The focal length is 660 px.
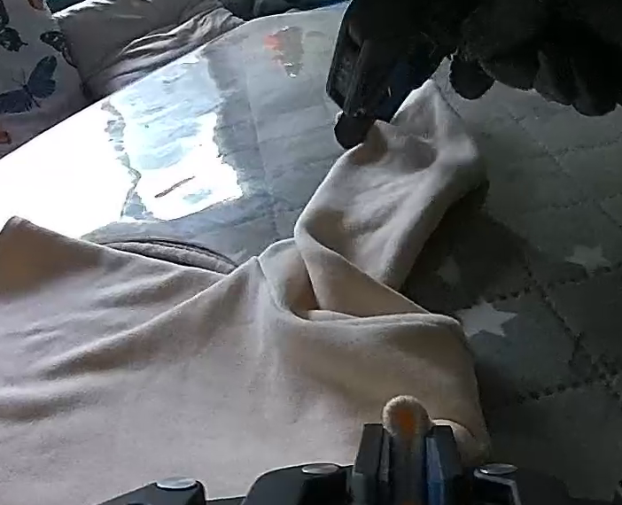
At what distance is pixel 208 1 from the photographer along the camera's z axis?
2.188 m

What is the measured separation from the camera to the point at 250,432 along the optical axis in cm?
23.0

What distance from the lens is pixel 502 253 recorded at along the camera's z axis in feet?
0.954

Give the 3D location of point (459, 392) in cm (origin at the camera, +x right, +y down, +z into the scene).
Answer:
(4.3, 4.1, 18.7)

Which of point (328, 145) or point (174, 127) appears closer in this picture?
point (328, 145)

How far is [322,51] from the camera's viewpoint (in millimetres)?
627

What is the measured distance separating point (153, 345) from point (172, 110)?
337mm

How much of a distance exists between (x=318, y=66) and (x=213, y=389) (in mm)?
401

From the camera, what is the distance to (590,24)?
231 mm

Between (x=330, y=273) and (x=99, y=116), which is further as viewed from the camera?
(x=99, y=116)

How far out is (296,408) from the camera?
0.759 feet

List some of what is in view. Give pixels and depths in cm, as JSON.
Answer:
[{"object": "cream long-sleeved garment", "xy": [90, 356], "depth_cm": 29.4}]

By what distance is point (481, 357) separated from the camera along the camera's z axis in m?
0.238

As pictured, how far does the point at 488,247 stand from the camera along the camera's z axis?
0.297 m

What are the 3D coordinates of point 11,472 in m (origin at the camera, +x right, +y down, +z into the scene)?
(-0.125, 0.087, 0.240)

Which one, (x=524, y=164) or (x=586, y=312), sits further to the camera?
(x=524, y=164)

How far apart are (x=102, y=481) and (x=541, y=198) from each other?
245 millimetres

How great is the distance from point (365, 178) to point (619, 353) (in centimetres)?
17.1
